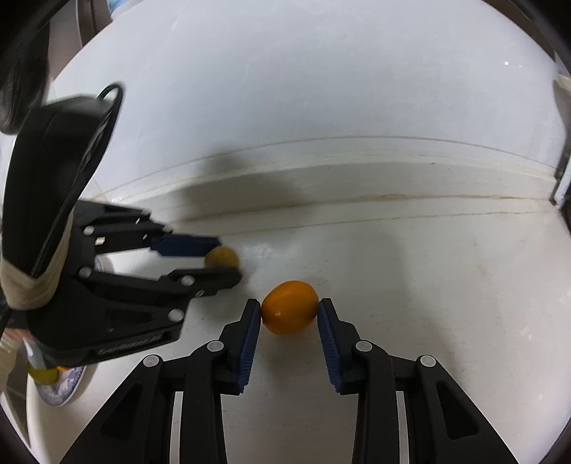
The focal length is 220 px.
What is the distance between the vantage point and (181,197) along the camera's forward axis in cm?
20.3

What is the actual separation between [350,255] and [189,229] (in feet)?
0.530

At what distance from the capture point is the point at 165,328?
0.083 metres

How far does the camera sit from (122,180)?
0.634 ft

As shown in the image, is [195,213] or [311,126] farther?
[195,213]

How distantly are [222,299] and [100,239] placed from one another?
0.327 ft

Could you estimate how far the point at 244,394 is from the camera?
0.110 m

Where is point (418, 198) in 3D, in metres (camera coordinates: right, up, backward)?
(0.134, 0.048, -0.196)

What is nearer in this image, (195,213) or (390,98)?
(390,98)

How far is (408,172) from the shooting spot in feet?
0.584

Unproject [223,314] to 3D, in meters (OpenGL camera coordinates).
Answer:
(-0.047, -0.049, -0.148)

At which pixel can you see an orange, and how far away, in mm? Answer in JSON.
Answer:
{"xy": [289, 311], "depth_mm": 110}

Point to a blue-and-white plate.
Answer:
(58, 397)

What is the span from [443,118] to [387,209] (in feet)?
0.365

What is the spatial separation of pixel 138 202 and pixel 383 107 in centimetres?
26.5

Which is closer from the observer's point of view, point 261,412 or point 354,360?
point 354,360

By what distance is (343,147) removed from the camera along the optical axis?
17.6cm

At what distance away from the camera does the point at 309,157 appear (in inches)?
7.15

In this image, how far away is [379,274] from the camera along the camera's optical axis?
152 mm
